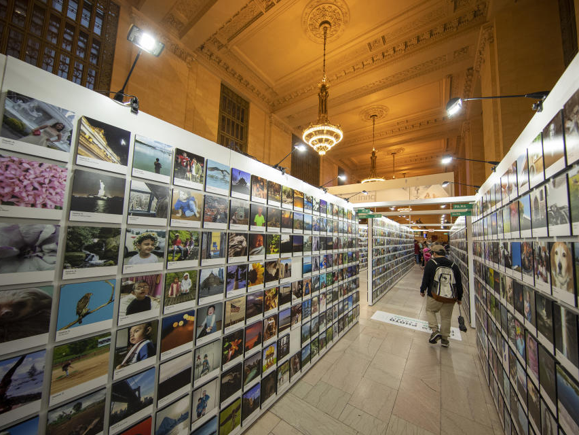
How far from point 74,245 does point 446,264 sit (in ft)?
17.0

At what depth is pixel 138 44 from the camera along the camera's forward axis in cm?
149

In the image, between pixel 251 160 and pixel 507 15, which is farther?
pixel 507 15

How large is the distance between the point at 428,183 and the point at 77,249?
745cm

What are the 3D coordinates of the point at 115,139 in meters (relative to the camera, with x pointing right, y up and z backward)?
(-1.16, 0.52, -1.55)

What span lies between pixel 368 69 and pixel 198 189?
25.0 feet

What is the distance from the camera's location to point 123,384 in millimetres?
1543

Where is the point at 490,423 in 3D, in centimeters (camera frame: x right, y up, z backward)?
(228, -233, -253)

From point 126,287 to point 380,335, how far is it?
484 cm

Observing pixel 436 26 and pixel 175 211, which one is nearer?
pixel 175 211

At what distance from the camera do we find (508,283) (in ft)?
7.23

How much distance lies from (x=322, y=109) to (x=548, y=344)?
6243mm

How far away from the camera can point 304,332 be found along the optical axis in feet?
11.1

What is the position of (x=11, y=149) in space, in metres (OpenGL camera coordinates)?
(-1.37, 0.34, -1.16)

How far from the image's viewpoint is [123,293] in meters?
1.53

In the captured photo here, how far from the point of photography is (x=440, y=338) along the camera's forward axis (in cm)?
443

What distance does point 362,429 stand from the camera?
2.46 metres

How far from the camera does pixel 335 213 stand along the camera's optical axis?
176 inches

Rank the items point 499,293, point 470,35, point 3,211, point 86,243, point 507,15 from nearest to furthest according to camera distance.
point 3,211 < point 86,243 < point 499,293 < point 507,15 < point 470,35

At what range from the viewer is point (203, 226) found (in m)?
2.01

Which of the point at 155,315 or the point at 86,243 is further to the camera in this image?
the point at 155,315

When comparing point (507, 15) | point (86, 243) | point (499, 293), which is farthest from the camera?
point (507, 15)

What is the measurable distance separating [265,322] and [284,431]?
1.10 metres
